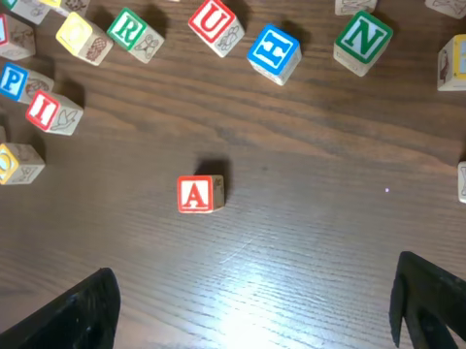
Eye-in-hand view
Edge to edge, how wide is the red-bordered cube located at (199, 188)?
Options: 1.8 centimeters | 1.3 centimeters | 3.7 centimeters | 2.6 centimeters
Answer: 3.7 centimeters
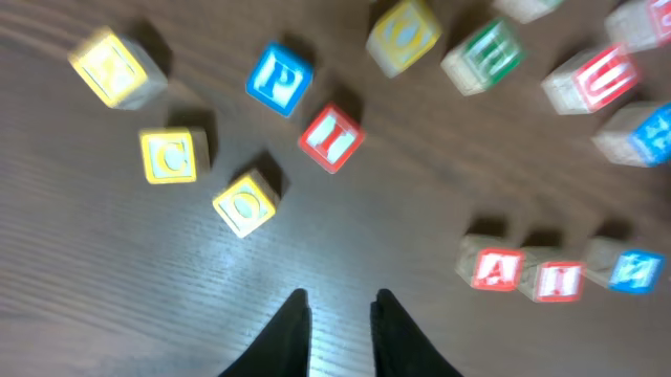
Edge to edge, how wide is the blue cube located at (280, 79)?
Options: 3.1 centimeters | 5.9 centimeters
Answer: 3.1 centimeters
